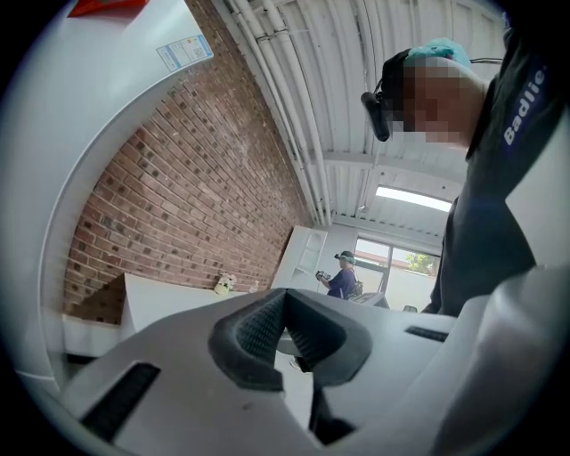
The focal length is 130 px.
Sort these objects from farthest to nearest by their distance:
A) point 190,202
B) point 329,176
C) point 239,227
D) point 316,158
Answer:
1. point 329,176
2. point 316,158
3. point 239,227
4. point 190,202

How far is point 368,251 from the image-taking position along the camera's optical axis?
2.723 metres

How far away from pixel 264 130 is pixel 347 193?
1774mm

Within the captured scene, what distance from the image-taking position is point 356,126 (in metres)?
1.218

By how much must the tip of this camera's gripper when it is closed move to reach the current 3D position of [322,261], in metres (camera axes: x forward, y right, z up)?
(2.666, 0.784, -0.749)

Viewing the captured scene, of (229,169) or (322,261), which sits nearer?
(229,169)

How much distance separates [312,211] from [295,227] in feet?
2.490

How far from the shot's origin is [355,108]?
1037 millimetres

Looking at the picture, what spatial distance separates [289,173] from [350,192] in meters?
1.214

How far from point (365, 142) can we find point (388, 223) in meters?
1.947

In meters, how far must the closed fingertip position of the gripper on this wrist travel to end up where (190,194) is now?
0.885

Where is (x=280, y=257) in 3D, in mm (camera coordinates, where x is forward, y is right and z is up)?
(2032, -78, -520)

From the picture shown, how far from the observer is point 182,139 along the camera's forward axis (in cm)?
57.2

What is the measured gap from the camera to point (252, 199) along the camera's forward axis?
4.026ft

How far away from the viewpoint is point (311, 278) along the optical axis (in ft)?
8.028

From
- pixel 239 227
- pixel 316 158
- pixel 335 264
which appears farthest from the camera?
pixel 335 264

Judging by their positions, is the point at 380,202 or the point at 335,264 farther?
the point at 335,264

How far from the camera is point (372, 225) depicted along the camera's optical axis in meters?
2.661

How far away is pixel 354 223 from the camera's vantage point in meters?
2.816

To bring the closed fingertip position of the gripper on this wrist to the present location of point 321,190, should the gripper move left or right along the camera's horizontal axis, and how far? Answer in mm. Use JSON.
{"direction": "right", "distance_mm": 582}

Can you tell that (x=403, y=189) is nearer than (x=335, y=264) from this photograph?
Yes

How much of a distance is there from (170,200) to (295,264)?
5.606 feet

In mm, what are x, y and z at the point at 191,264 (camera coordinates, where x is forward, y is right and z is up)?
(802, -653, -278)

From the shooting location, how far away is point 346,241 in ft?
9.125

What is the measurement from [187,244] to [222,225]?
29.7cm

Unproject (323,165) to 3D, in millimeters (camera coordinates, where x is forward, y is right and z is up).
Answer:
(1552, 466, 732)

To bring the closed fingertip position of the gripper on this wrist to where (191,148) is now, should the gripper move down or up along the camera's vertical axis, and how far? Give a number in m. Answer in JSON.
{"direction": "up", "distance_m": 0.507}
